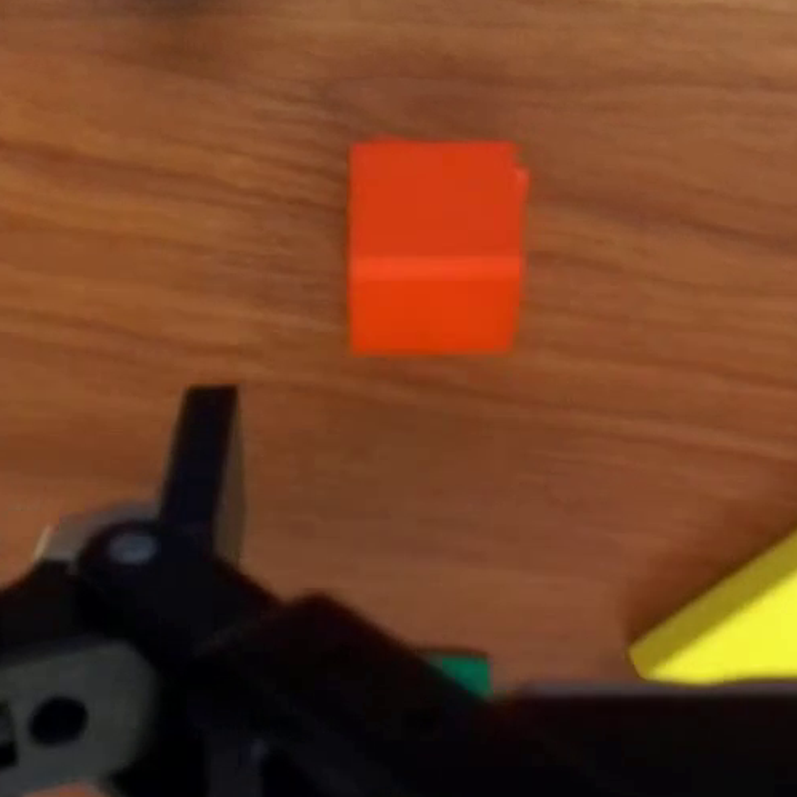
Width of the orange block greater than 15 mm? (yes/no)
yes

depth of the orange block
219 mm

